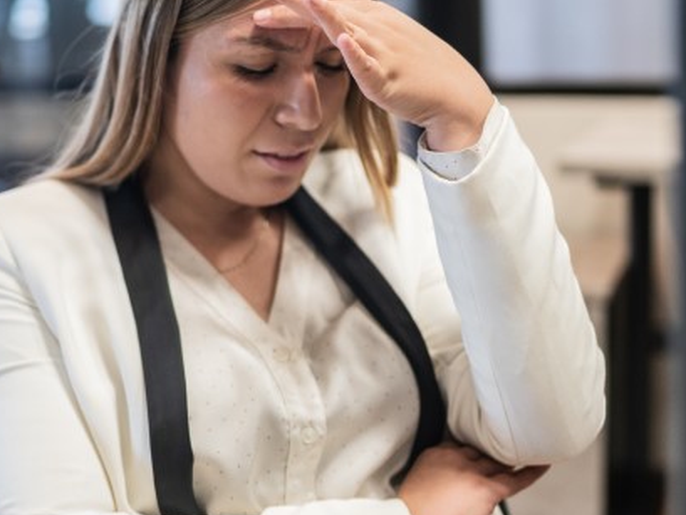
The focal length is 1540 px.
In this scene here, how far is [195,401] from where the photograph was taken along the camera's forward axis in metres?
1.37

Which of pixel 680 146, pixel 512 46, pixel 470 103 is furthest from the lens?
pixel 512 46

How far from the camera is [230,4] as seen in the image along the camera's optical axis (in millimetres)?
1406

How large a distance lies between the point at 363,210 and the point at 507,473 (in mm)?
296

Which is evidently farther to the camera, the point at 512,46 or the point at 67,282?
the point at 512,46

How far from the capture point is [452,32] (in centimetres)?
364

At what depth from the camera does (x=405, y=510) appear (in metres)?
1.31

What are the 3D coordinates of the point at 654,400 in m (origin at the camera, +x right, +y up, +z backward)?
(0.63, -0.29, -3.23)

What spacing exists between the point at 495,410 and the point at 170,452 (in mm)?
289

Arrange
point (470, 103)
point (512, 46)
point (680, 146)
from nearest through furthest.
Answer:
point (680, 146) → point (470, 103) → point (512, 46)

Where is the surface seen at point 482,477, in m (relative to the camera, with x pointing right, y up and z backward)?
(0.12, -0.20, -1.40)

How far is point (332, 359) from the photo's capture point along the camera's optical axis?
4.72 ft

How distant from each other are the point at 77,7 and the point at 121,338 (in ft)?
6.80

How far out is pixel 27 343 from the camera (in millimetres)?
1348

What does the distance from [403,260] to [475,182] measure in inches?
10.8

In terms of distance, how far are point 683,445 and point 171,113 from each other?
945mm

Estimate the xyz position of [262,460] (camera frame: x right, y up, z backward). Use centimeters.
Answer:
(-7, -18, -139)

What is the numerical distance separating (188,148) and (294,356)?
0.22 m

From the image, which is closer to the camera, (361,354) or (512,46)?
(361,354)

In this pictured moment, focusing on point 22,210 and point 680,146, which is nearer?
point 680,146

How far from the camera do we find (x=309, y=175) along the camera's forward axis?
155cm

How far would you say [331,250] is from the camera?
147 cm

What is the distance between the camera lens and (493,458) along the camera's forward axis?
1437 mm
